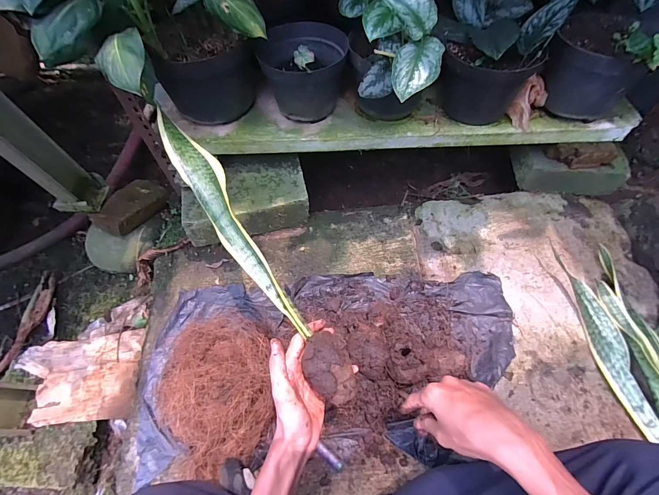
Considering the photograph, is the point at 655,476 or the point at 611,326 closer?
the point at 655,476

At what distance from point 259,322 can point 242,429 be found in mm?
185

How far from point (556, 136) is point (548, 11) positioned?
9.33 inches

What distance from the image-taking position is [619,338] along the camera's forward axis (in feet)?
1.854

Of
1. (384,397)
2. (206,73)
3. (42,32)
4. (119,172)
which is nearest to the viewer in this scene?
(42,32)

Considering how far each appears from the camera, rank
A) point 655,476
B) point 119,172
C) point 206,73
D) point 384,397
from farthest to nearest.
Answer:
1. point 119,172
2. point 206,73
3. point 384,397
4. point 655,476

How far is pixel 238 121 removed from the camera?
2.322 feet

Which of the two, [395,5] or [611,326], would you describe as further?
[611,326]

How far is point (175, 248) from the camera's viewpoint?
724mm

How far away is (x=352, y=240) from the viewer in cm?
72.2

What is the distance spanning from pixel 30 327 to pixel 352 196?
82.3cm

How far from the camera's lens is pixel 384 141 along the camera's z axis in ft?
2.228

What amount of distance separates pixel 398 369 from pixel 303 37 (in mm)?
664

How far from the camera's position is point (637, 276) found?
66.8cm

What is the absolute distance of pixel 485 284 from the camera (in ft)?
2.142

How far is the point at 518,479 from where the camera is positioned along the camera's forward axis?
0.967ft

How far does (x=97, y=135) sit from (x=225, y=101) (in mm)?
596

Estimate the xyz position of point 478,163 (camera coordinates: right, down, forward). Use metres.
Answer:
(0.429, -0.242, 0.950)

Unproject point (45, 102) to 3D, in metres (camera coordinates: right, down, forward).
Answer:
(-0.942, -0.480, 1.095)

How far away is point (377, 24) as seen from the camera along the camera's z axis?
0.484 m

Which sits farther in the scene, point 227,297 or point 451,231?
point 451,231

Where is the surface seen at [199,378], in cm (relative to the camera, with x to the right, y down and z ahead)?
(-18.6, 18.7, 47.3)

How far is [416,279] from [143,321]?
55.8 cm
